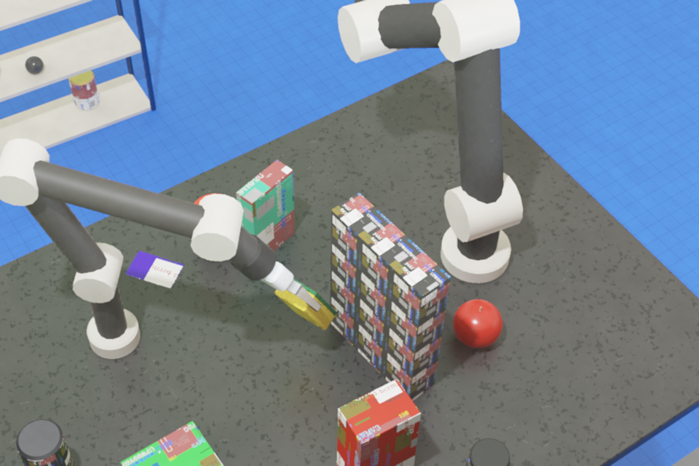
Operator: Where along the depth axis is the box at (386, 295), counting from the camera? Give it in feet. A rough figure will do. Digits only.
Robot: 5
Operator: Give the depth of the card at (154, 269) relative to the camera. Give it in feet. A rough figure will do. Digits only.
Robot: 6
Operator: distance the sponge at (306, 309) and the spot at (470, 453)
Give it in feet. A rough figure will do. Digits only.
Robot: 1
